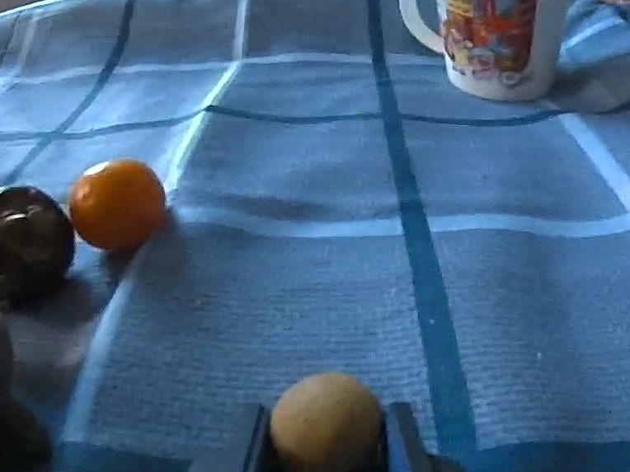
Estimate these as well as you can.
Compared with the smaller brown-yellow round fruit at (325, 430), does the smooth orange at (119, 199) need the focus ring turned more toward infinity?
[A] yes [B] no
A
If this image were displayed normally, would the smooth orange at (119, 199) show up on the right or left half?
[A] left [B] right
A
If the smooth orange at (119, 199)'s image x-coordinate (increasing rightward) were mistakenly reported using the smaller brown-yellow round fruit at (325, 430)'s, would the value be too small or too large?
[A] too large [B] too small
A
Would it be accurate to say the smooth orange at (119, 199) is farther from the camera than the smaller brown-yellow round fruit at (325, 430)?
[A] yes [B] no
A
